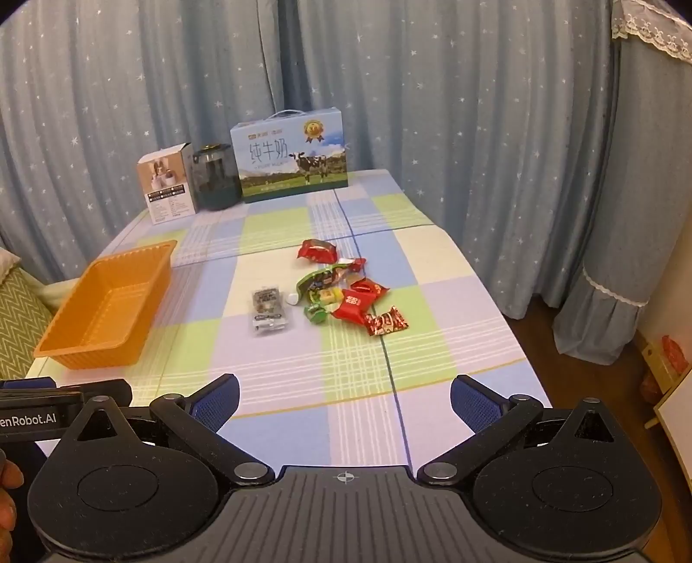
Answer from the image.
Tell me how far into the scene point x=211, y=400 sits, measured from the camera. 10 cm or so.
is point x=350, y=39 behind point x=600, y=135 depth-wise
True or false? False.
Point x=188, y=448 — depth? Close to 6 cm.
